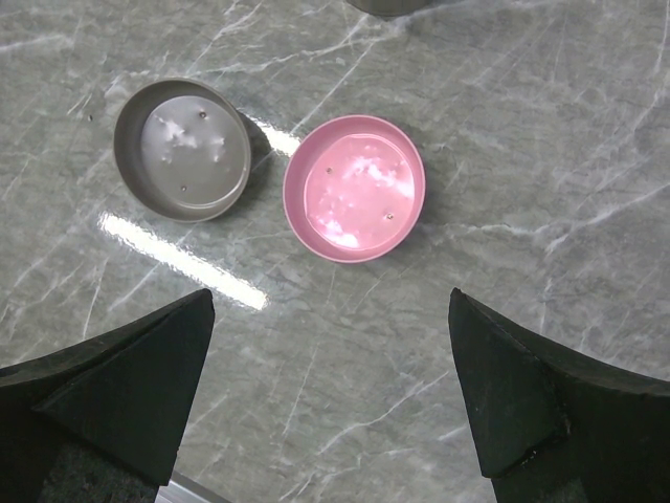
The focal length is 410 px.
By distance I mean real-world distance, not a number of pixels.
Operator: How far is pixel (597, 28) from pixel (290, 461)? Reply in plain English.
Robot: Close to 0.433 metres.
Operator: Tell me how far it is between pixel (329, 178) and pixel (650, 107). Reply in plain English.
Robot: Somewhere around 0.255 metres.
Operator: What's the range from the camera to pixel (290, 461)? Reply in plain English.
Robot: I'd estimate 0.356 metres.
Operator: What's the z-distance of pixel (563, 80) from the camera? Reply in plain English.
Robot: Close to 0.320 metres.
Operator: If I'm looking through this camera, how far away is pixel (650, 107)? Reply in plain English.
Robot: 0.313 metres from the camera.
